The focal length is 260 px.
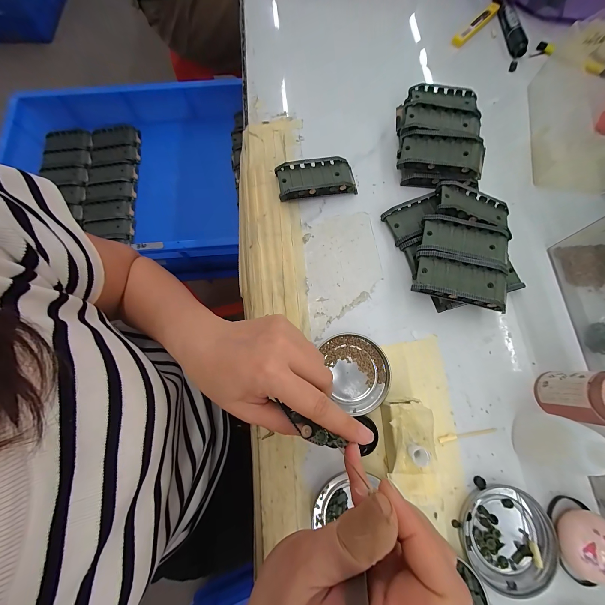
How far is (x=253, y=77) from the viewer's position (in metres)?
0.396

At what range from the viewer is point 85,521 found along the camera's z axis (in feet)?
0.518

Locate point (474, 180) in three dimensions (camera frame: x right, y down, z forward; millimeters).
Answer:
(208, -148, 313)

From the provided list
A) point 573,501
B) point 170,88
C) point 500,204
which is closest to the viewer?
point 573,501

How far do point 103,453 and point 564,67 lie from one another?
0.654m

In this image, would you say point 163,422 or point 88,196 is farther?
point 88,196

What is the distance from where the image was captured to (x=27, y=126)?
537 mm

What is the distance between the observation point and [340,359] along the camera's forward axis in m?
0.274

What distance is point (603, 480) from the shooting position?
0.242 metres

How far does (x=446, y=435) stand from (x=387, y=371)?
0.080 metres

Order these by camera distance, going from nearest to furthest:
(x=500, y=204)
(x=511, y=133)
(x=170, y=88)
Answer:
(x=500, y=204)
(x=511, y=133)
(x=170, y=88)

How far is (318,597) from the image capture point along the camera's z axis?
0.119 m

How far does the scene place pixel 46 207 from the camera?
219 millimetres

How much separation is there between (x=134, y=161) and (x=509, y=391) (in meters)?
0.742

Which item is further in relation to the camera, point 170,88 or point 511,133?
point 170,88

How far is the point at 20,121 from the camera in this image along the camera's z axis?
529 mm

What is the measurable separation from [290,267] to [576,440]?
0.947 feet

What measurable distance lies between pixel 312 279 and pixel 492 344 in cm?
20.6

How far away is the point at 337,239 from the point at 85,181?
0.564m

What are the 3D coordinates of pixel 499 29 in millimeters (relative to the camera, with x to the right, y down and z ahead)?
(309, -427, 405)

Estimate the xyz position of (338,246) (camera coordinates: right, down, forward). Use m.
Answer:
(0.043, -0.067, 0.311)

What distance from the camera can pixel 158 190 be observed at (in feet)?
1.815

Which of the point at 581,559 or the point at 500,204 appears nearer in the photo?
the point at 581,559
